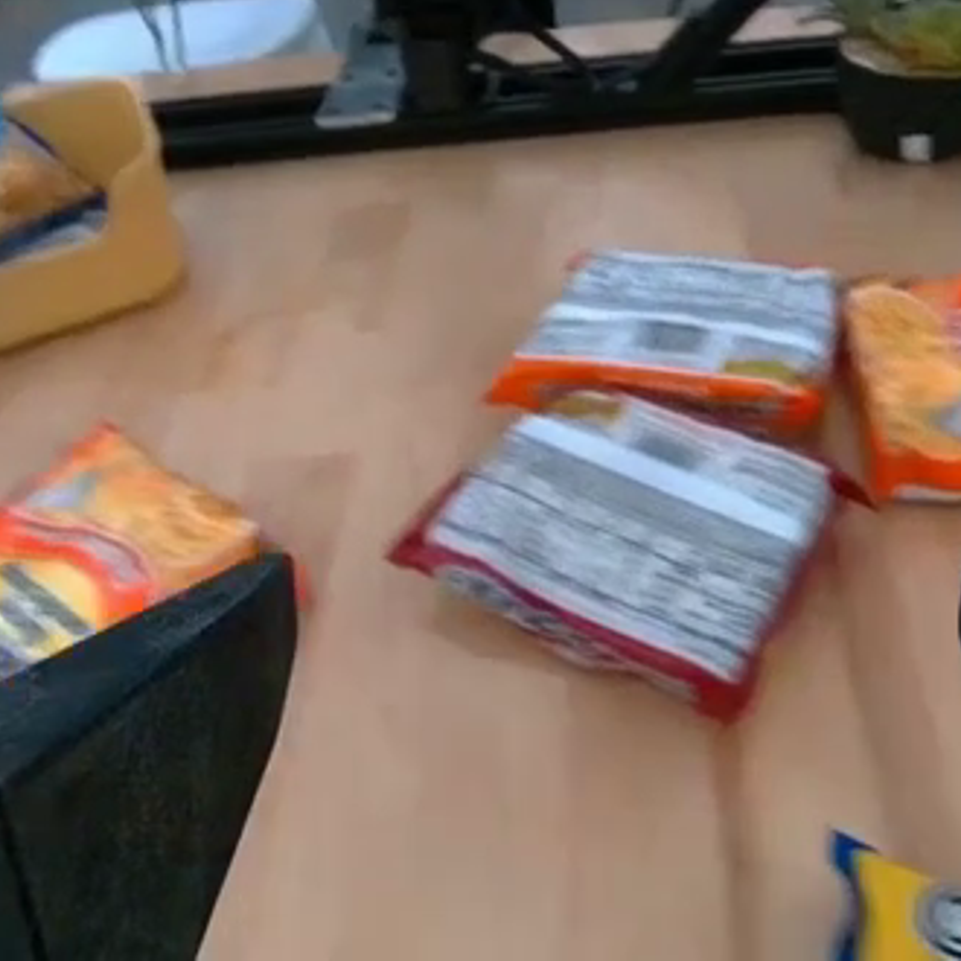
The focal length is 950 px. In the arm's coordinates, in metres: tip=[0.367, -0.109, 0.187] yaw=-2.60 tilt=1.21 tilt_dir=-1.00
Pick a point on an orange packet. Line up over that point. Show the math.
Orange packet: pixel (109, 537)
Going straight down, the gripper lands: below the image
Offset right in the image ≈ -0.185 m
Offset up in the image ≈ 0.171 m
Image right, in the arm's axes = (cos(yaw), sin(yaw)) = (cos(-2.60), sin(-2.60)) = (-0.857, -0.516)
Image up, in the arm's axes = (-sin(yaw), cos(yaw)) = (0.516, -0.857)
Move = offset right · image right + offset up · image up = -0.185 · (-0.857, -0.516) + 0.171 · (0.516, -0.857) = (0.247, -0.051) m
Goal = tip + move = (0.367, -0.109) + (0.247, -0.051) = (0.614, -0.160) m
Length of the move = √(0.247² + (-0.051)²) = 0.252 m
Lined up already (within 0.02 m)? 0.252 ≥ 0.02, so no
